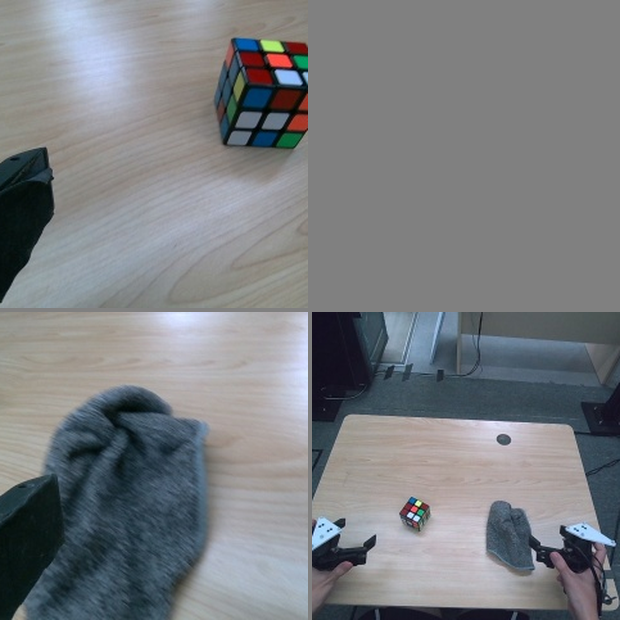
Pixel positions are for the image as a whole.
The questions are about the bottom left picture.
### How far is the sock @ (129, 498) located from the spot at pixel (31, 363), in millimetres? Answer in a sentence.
It's about 290 mm.

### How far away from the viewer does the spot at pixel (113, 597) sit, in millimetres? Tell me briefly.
150 mm from the camera.

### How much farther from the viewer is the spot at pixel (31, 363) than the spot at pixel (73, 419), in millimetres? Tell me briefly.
Looks like 197 mm.

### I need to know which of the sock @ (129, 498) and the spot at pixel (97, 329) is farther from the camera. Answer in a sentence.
The spot at pixel (97, 329), it's more distant.

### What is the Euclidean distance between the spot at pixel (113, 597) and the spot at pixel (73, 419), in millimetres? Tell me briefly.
Somewhere around 109 mm.

